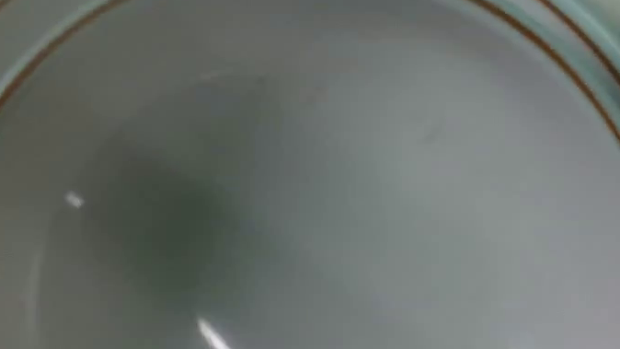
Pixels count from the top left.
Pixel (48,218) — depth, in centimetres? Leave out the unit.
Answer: 18.8
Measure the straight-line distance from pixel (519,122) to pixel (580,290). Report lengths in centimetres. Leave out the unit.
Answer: 4.0
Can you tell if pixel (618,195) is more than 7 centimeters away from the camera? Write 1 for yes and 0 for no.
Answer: 1
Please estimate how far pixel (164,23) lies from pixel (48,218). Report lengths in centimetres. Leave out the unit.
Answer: 5.0
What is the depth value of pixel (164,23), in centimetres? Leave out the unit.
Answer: 18.0
